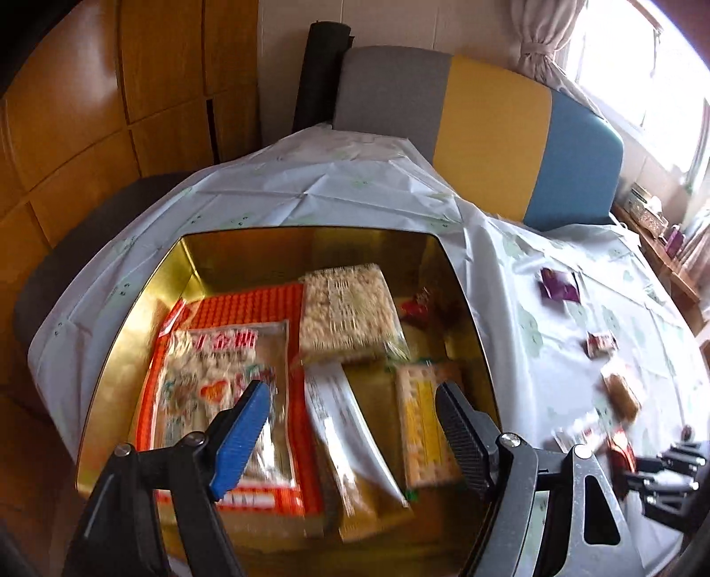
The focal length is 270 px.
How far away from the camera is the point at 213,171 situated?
48.9cm

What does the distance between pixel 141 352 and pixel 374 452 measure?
214 millimetres

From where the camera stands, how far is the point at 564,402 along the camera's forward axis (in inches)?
7.72

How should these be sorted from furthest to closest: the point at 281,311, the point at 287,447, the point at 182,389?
the point at 281,311 → the point at 182,389 → the point at 287,447

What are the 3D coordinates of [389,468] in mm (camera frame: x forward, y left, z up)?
(152, -23, -100)

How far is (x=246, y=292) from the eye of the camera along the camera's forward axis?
0.834 ft

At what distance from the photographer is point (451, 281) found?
0.722 ft

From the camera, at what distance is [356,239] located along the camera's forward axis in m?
0.264

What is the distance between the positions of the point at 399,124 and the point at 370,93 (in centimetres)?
15.5

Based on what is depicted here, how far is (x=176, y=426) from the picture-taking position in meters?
0.161

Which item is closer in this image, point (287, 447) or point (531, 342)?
point (287, 447)

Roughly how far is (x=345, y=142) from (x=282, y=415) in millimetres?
694

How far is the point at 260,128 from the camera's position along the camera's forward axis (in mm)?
1096

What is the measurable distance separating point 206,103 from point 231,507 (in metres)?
1.190

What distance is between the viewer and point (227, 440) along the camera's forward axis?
0.238ft

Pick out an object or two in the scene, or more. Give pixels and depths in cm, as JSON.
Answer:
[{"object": "gold tin", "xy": [133, 355], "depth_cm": 18.0}, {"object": "rice-cake pack", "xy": [351, 310], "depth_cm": 21.5}, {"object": "orange packet", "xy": [231, 355], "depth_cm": 20.3}]

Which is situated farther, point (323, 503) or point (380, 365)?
point (380, 365)

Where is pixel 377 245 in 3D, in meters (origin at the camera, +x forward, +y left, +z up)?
(0.267, -0.025, 0.065)
